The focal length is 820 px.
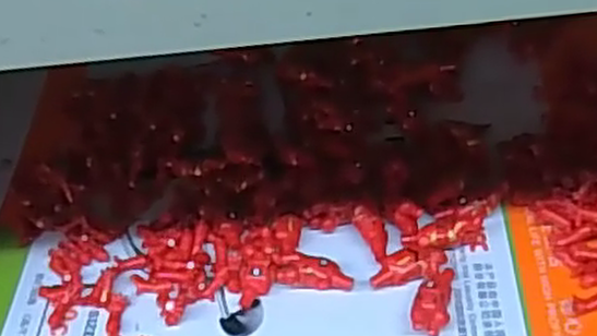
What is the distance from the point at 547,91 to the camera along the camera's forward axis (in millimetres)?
505

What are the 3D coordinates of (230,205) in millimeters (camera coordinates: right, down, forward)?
(-38, 21, 463)

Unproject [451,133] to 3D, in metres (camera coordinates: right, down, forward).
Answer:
(0.089, -0.020, 0.476)

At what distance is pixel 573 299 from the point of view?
40.0 centimetres

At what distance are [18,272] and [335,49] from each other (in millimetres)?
237

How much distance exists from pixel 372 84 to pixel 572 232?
5.98 inches

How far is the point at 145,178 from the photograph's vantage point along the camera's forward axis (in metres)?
0.487

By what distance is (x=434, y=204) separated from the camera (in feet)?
1.465

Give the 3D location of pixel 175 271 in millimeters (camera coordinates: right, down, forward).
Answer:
(-65, 54, 441)

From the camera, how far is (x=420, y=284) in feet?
1.360

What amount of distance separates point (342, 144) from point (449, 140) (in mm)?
61

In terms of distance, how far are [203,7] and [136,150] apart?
10.87 inches

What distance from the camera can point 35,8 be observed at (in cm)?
23.6

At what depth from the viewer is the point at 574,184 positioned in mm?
439

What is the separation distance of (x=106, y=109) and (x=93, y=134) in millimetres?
27

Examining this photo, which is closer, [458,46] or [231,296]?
[231,296]

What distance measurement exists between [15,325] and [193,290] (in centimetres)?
9.4

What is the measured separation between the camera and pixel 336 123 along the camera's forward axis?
488 mm

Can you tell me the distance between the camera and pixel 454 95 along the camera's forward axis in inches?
20.10
